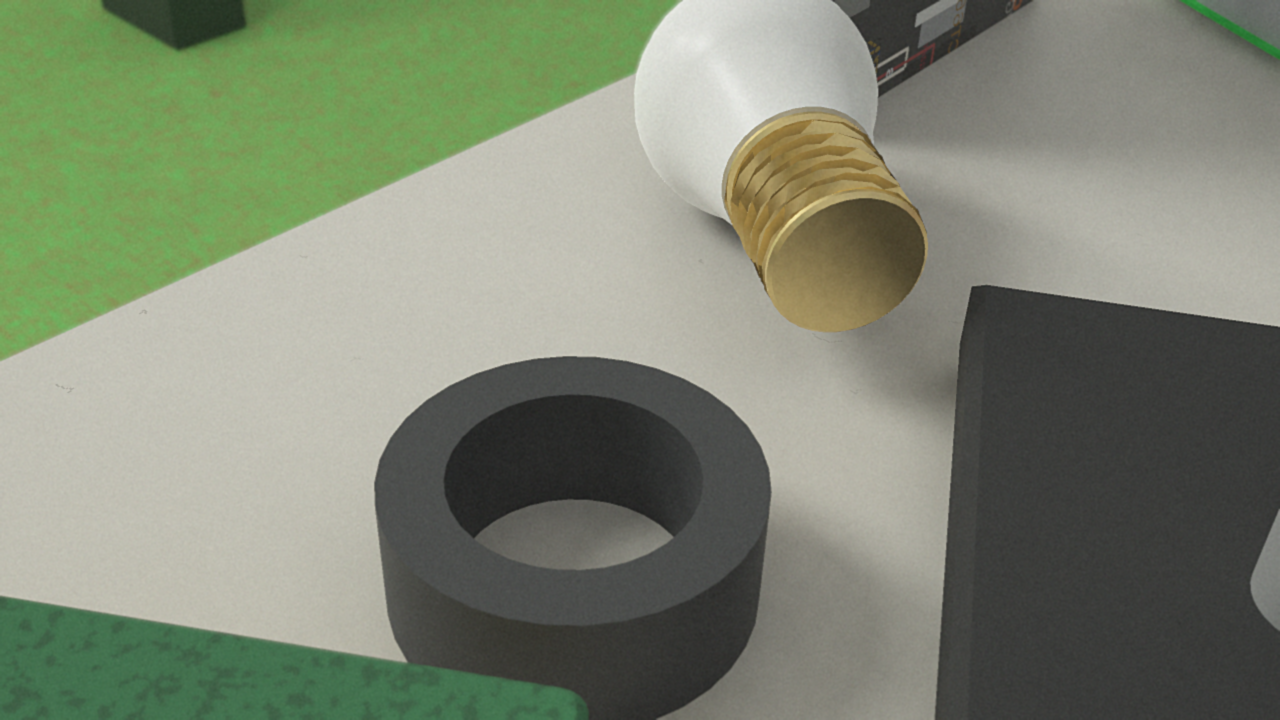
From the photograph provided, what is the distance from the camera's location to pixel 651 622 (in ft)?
0.516

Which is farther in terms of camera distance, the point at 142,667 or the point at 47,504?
the point at 47,504

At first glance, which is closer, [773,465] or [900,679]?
[900,679]

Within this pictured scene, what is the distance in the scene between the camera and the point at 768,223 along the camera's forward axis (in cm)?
21.0

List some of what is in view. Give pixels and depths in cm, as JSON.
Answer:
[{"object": "bulb", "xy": [783, 152], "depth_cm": 21.5}]

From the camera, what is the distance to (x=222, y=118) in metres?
1.764

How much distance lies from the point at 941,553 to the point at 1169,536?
0.102 feet

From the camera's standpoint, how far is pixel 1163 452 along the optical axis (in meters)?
0.185

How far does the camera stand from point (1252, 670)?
0.156 metres

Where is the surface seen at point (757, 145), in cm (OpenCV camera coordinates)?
(1.8, -3.3, 21.8)

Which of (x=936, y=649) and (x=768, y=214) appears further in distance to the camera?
(x=768, y=214)

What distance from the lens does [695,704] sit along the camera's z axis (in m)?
0.170

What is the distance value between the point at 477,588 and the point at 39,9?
2092 mm

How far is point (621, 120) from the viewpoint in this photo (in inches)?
11.34

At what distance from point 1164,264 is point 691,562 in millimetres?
130

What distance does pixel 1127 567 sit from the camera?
16.8 centimetres

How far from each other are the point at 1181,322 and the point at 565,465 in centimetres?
9.3

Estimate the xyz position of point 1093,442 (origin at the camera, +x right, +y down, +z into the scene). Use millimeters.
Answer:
(60, 11, 186)
